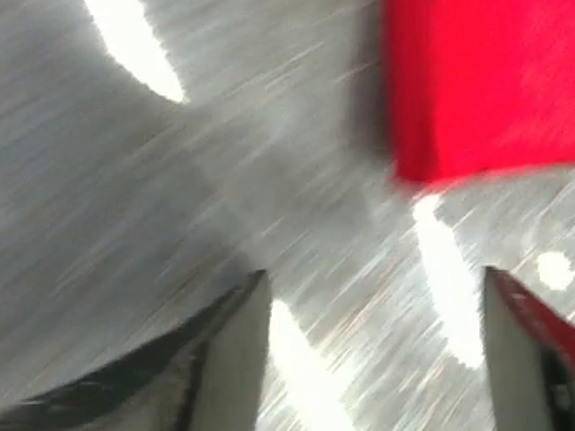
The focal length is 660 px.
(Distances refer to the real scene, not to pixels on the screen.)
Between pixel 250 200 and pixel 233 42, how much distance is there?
34mm

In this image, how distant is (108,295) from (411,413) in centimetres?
10.9

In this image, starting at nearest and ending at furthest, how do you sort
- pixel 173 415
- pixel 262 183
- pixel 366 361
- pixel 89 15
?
pixel 173 415 → pixel 89 15 → pixel 262 183 → pixel 366 361

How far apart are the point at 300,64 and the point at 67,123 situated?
0.048 metres

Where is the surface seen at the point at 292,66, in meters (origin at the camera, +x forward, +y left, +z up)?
(0.140, -0.001, 0.032)

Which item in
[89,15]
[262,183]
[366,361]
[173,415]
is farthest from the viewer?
[366,361]

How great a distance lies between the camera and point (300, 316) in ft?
0.545

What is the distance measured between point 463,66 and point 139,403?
0.110m

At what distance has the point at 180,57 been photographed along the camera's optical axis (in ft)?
0.419

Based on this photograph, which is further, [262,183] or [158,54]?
[262,183]

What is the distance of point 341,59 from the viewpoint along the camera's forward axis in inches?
5.72

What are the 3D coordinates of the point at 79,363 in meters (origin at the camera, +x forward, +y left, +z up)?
(0.140, 0.041, -0.030)

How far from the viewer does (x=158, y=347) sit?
0.338ft

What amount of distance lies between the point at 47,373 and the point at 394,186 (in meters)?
0.089

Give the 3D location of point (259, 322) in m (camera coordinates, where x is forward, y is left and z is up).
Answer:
(0.140, 0.006, -0.022)

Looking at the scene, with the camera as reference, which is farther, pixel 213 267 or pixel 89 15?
pixel 213 267

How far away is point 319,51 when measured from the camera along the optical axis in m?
0.142

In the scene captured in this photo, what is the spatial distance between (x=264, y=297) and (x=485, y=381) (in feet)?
0.357

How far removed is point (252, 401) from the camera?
0.134 meters

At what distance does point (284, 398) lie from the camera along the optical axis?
173 millimetres

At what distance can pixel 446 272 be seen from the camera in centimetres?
18.9

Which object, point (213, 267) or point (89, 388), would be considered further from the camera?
point (213, 267)

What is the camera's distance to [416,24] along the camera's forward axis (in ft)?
0.480
